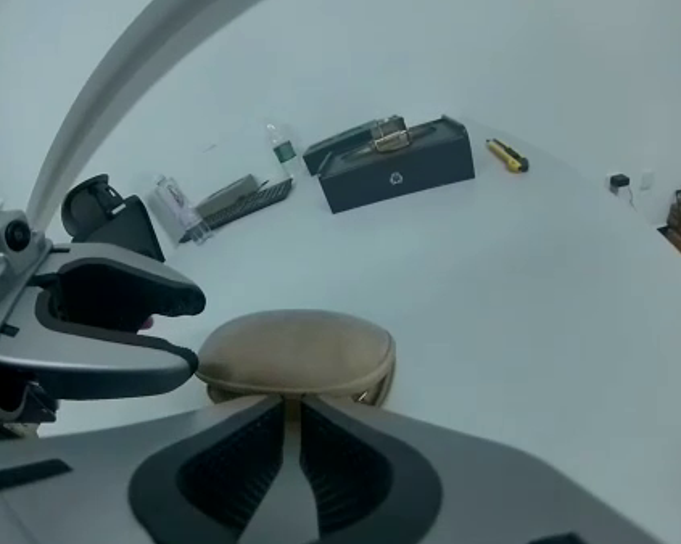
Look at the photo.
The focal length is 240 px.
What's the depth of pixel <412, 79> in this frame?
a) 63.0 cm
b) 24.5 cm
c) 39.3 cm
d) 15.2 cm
a)
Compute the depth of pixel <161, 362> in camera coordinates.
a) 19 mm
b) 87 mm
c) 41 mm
b)
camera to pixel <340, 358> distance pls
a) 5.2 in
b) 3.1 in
a)
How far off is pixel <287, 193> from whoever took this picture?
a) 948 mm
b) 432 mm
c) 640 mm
c)
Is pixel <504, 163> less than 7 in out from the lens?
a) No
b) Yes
a)
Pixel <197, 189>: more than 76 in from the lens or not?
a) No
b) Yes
a)
